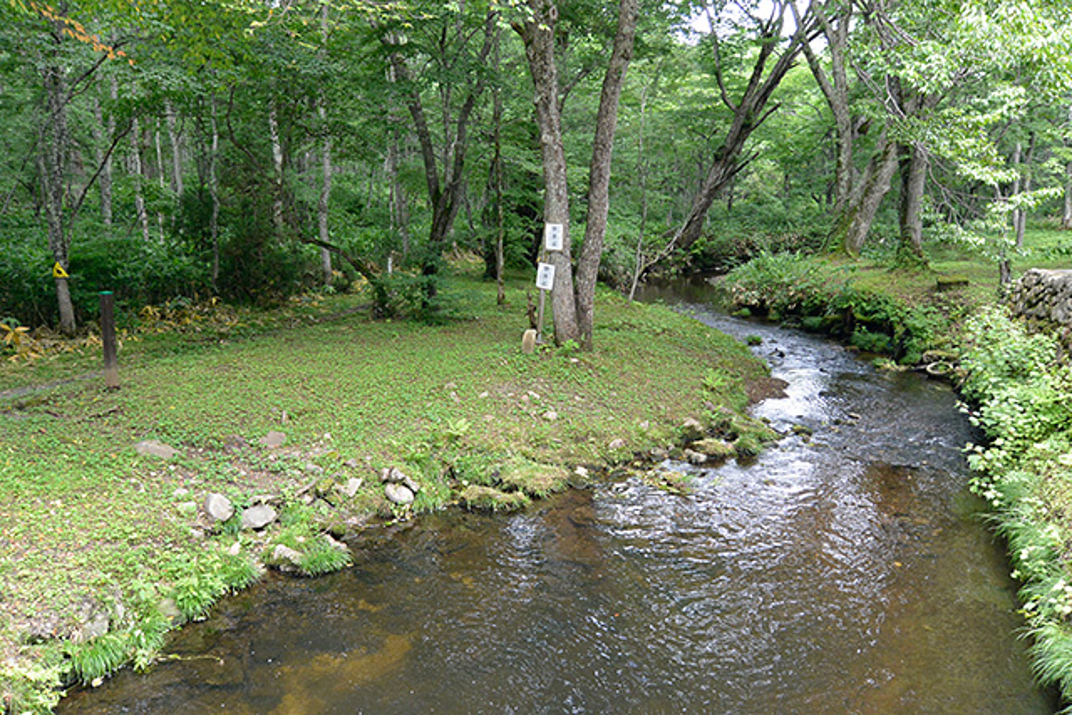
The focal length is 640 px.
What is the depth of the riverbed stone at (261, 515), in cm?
569.3
